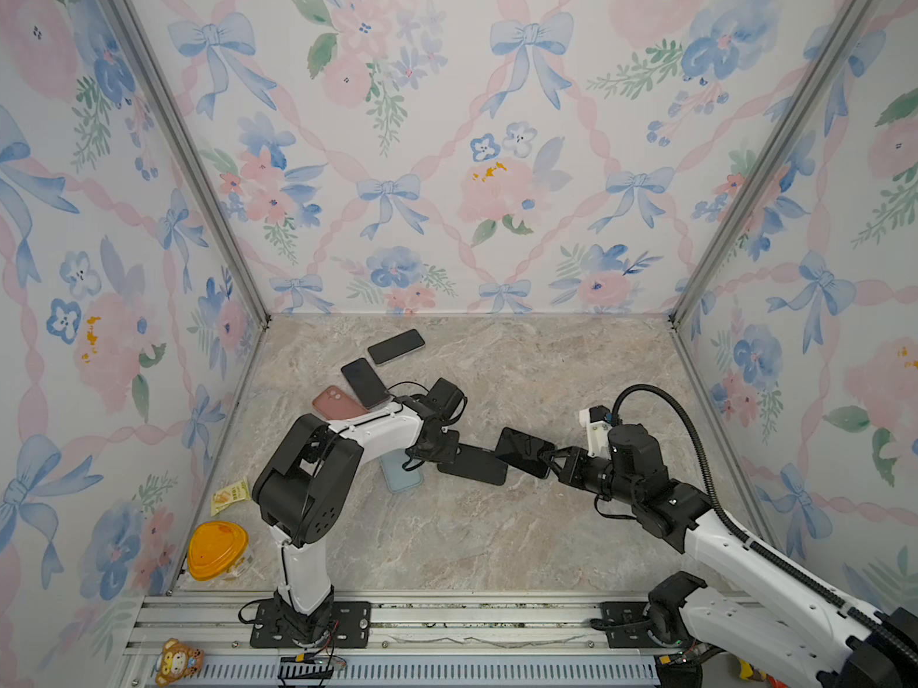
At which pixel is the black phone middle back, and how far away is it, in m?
(369, 388), 1.086 m
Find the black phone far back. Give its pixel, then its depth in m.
(387, 350), 1.150 m
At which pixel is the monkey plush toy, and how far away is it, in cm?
(177, 663), 69.3 cm
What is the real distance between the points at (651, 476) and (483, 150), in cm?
71.4
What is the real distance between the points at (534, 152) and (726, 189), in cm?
45.2
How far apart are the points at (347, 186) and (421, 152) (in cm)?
18.7
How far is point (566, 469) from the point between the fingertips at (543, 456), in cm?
9.5
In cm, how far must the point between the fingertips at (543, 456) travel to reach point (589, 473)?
11.8
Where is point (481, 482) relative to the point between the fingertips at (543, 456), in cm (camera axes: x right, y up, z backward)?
-10.9, -8.1, -11.1
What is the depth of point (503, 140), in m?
0.91
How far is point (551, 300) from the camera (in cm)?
123.7
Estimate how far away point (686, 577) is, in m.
0.69
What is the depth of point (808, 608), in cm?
45.1
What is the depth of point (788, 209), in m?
0.88
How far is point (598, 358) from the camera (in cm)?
114.7
